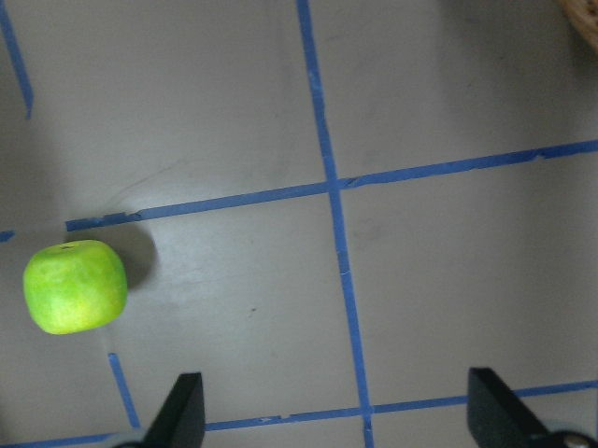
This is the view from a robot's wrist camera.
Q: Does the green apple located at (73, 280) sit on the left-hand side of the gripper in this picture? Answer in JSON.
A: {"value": true}
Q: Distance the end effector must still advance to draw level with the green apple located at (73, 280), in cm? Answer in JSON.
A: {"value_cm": 19.0}
